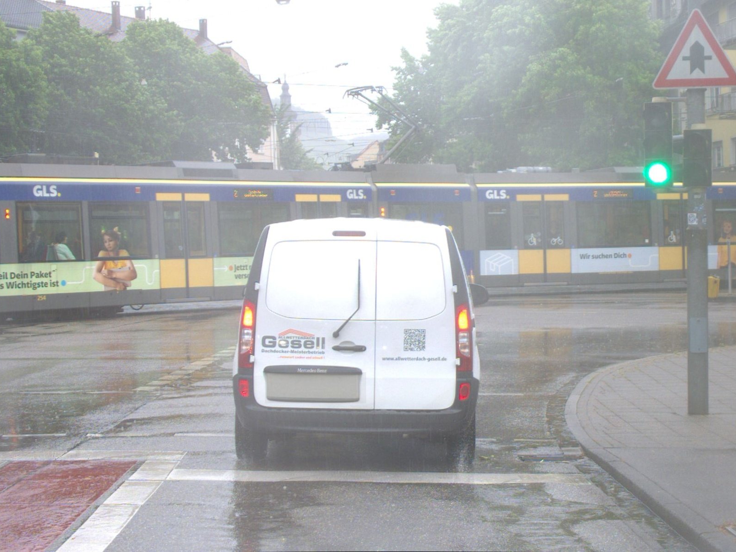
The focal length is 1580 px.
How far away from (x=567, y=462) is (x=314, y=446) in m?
2.20

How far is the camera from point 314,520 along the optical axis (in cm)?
1060

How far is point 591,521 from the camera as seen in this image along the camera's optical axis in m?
10.4

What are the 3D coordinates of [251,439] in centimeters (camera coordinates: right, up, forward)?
(-80, -111, 1080)

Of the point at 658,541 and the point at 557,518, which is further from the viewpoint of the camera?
the point at 557,518

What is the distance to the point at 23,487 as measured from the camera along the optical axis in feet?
33.3

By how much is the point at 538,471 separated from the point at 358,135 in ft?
8.45

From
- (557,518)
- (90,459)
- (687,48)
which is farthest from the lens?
(687,48)

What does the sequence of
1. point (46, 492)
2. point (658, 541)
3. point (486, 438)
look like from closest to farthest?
1. point (658, 541)
2. point (46, 492)
3. point (486, 438)

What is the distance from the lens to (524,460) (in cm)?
1178

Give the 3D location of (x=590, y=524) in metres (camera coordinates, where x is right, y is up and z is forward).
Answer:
(1.29, -1.43, 9.11)

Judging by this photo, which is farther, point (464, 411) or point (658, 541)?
point (464, 411)

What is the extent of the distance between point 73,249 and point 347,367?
22978 mm

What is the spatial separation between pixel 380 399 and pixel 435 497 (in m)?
0.88

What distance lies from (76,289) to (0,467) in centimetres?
2207

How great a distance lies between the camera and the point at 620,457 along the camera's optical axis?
464 inches

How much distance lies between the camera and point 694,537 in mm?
8455

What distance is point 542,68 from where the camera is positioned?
6253 centimetres

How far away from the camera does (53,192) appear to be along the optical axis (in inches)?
1286

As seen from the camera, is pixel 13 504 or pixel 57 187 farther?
pixel 57 187

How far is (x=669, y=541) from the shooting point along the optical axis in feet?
28.0

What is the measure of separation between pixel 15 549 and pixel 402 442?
3.36 metres

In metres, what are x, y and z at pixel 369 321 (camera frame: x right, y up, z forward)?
(0.01, -0.31, 10.71)
